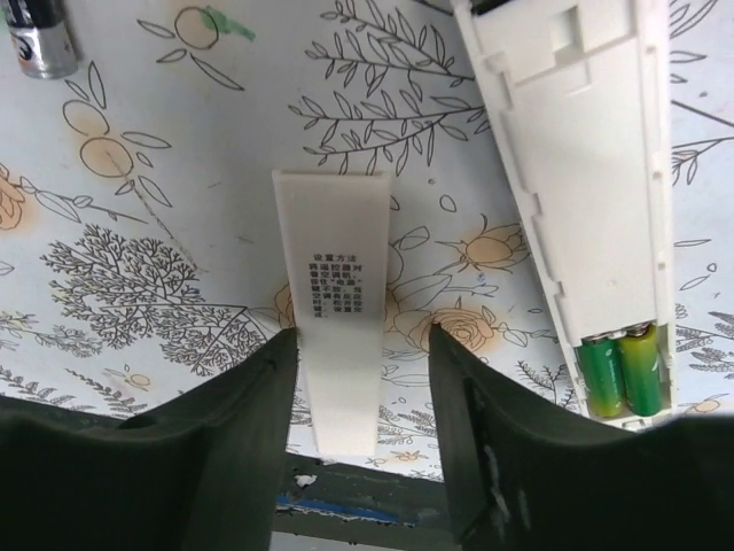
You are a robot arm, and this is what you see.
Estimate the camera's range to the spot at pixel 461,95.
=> 0.098 meters
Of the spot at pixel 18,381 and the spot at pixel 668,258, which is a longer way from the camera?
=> the spot at pixel 18,381
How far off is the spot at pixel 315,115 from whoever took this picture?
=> 0.102 meters
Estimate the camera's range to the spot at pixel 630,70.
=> 0.072 meters
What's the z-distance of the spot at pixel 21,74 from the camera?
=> 0.097 meters
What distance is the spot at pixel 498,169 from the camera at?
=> 0.111 meters
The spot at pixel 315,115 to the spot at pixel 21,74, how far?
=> 0.064 meters
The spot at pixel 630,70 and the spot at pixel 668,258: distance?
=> 0.047 meters
